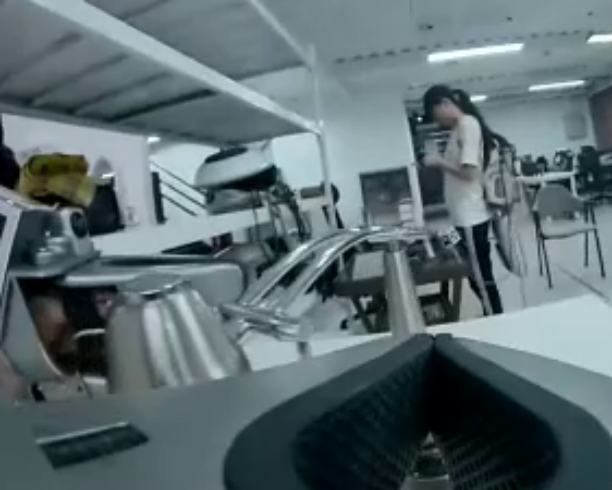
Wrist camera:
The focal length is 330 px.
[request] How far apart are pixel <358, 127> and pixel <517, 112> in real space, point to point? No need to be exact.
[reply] 2.5 m
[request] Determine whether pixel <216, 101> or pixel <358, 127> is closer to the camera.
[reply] Pixel <216, 101>
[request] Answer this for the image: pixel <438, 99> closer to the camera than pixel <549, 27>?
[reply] Yes
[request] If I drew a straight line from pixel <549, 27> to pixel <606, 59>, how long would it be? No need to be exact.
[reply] 1.3 m
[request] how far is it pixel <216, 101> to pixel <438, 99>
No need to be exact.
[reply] 1.1 m
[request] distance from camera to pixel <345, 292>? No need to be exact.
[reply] 1.5 m
